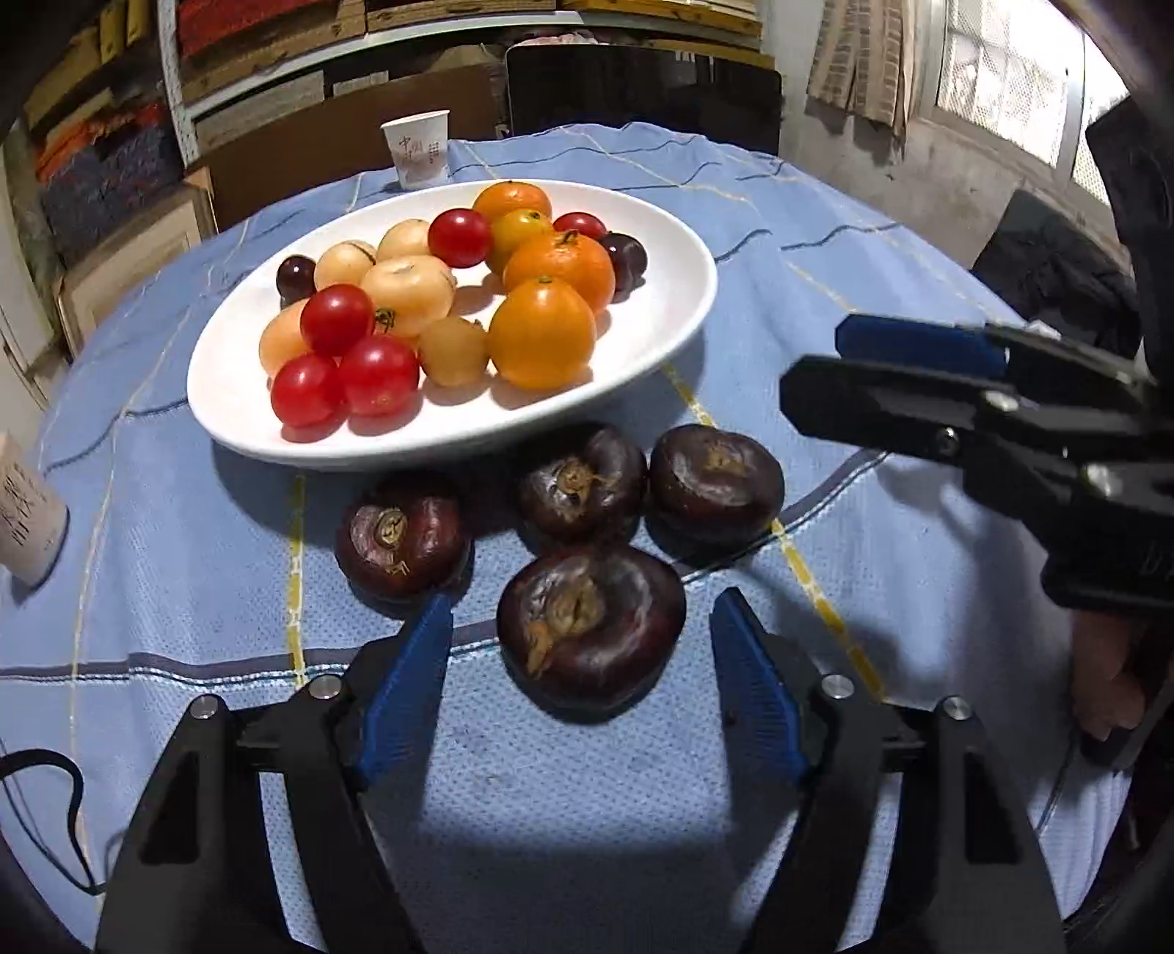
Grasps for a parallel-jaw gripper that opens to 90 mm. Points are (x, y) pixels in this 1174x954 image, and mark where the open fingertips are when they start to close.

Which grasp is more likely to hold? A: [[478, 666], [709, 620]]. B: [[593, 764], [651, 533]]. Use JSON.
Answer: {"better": "A", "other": "blocked"}

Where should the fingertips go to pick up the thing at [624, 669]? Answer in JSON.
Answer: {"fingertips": [[460, 624], [721, 634]]}

